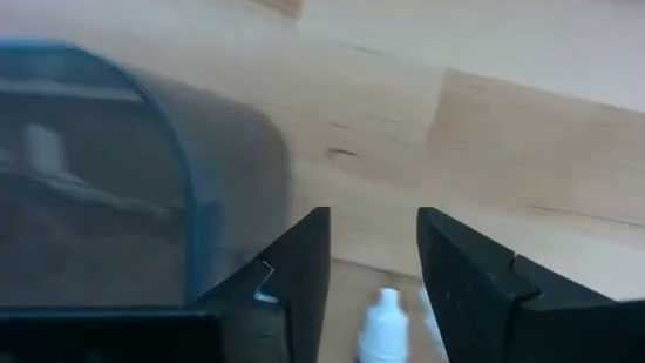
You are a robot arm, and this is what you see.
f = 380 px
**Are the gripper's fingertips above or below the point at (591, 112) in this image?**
below

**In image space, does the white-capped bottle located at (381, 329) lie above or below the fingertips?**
below

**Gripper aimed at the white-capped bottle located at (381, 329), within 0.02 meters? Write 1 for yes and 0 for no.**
0

